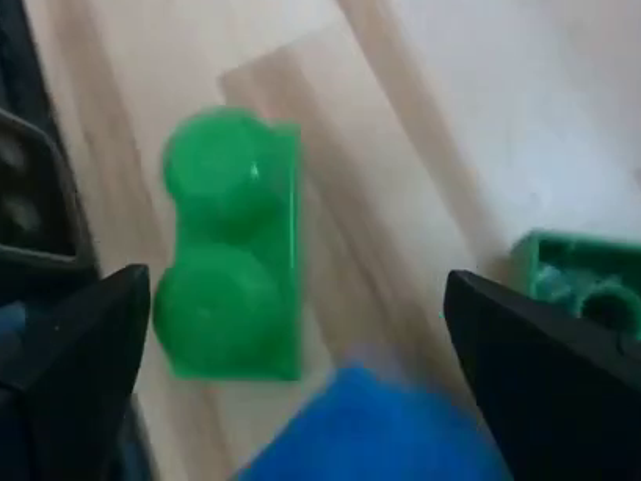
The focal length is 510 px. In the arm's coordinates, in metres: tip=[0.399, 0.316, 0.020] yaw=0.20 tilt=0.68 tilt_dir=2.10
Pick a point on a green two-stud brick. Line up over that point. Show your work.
Green two-stud brick: at (226, 270)
Spot straight below the gripper: (316, 298)
Error right in the picture ≈ -0.015 m
Error up in the picture ≈ 0.003 m
Picture right, in the arm's axes = (cos(yaw), sin(yaw)) = (cos(0.20), sin(0.20)) = (0.980, 0.199)
Picture up, in the arm's axes = (-sin(yaw), cos(yaw)) = (-0.199, 0.980)
Move = error right × picture right + error up × picture up = -0.015 × (0.980, 0.199) + 0.003 × (-0.199, 0.980) = (-0.015, 0.000) m
New position = tip + move = (0.399, 0.316) + (-0.015, 0.000) = (0.384, 0.316) m
Length of the move = √((-0.015)² + 0.000²) = 0.015 m
Already lined up (within 0.02 m)? 0.015 < 0.02, so yes
